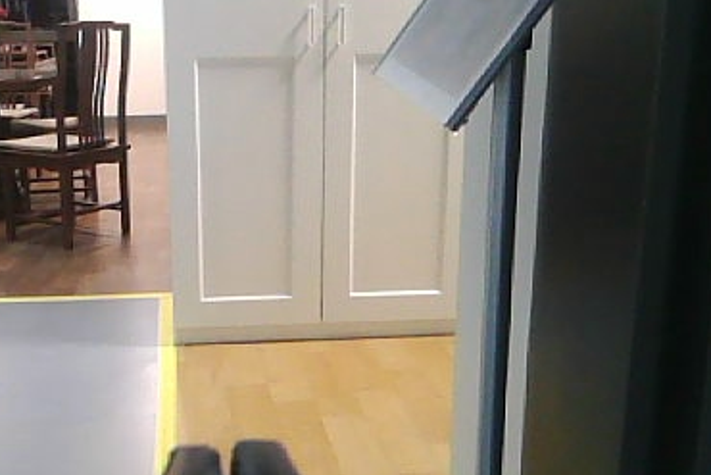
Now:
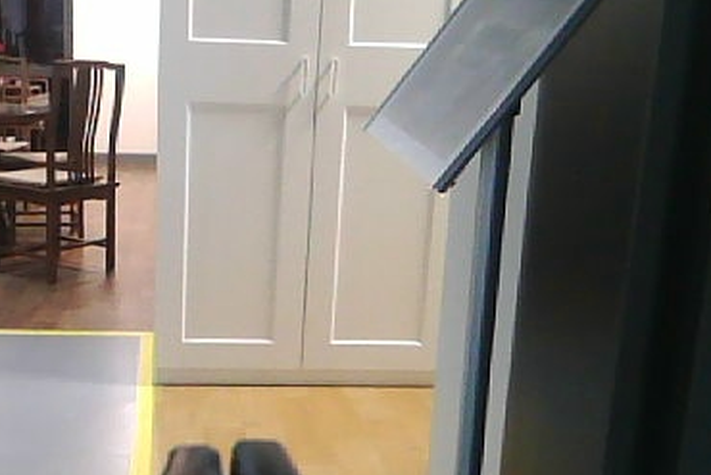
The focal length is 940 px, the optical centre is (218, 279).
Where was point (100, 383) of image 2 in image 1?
[122, 346]
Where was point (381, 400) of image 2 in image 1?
[403, 350]
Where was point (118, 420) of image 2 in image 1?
[141, 381]
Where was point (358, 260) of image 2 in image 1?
[374, 210]
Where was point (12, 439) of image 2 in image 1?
[37, 404]
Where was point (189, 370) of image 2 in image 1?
[210, 328]
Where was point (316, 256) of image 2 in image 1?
[331, 209]
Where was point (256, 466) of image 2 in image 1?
on the gripper
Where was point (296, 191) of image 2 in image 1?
[309, 143]
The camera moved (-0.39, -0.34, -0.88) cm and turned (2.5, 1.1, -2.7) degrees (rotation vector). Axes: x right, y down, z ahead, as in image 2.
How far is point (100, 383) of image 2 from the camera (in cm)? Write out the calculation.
In image 1: (122, 346)
Lens distortion: small
Without the rotation = (122, 346) rotated by (-2.5, -1.1, 2.7) degrees = (99, 382)
Parallax in x = 99 - 100 = -1 px, too small to triangulate
Estimated depth ≈ 295.7 cm
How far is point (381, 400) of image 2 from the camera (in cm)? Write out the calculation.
In image 1: (403, 350)
Lens distortion: small
Without the rotation = (403, 350) rotated by (-2.5, -1.1, 2.7) degrees = (381, 399)
Parallax in y = 399 - 400 = -1 px, too small to triangulate
Estimated depth ≈ 284.5 cm
